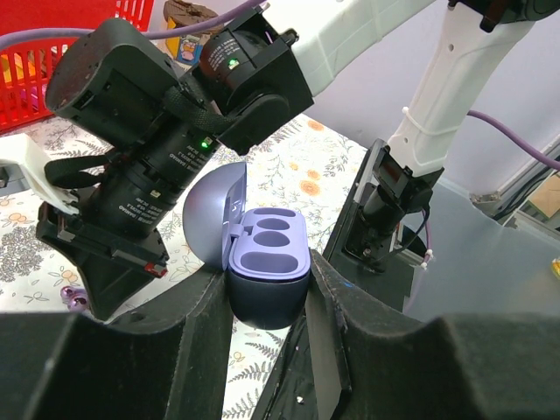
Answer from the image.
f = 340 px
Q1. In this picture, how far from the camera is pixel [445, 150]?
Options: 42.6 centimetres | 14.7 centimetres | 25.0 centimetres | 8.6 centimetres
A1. 42.6 centimetres

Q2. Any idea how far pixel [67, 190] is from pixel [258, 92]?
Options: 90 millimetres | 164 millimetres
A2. 164 millimetres

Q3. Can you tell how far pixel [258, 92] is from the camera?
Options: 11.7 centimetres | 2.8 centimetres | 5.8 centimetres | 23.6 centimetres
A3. 23.6 centimetres

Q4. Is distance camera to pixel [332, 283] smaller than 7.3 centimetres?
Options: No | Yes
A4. No

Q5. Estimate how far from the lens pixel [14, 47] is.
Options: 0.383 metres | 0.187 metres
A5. 0.383 metres

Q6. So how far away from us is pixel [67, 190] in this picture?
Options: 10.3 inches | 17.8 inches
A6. 10.3 inches

